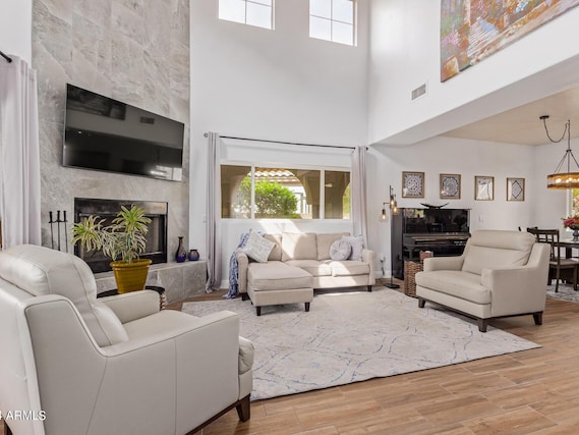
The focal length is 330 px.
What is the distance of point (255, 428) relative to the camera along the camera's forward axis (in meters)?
1.82

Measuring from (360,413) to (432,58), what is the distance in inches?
169

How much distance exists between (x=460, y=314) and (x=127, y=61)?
17.0 ft

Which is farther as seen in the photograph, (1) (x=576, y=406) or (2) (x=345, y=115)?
(2) (x=345, y=115)

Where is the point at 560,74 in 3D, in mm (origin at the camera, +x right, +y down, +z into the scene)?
(2531, -1331, 3032)

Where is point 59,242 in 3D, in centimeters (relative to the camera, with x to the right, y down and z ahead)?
(-246, 27, 366)

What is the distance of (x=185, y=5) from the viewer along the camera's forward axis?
5228 millimetres

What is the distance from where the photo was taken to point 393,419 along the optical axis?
1.88 metres

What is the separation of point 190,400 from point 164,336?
339 mm

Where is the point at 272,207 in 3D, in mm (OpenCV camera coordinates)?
(-296, -177, 5814)

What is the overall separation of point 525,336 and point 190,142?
4982 mm

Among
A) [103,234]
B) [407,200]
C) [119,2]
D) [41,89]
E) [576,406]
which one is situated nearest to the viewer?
[576,406]

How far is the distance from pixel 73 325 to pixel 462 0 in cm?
479

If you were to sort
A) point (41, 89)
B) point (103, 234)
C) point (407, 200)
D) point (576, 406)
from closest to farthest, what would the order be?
1. point (576, 406)
2. point (103, 234)
3. point (41, 89)
4. point (407, 200)

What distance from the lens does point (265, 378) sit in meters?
2.35

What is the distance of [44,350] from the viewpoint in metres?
1.15

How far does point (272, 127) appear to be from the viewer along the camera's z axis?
5712mm

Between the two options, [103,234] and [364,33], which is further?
[364,33]

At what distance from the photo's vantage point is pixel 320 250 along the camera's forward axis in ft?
17.7

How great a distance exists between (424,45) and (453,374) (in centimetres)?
414

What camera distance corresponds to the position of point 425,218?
6065mm

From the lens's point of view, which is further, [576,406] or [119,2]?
[119,2]

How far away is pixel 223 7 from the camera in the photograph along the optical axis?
219 inches
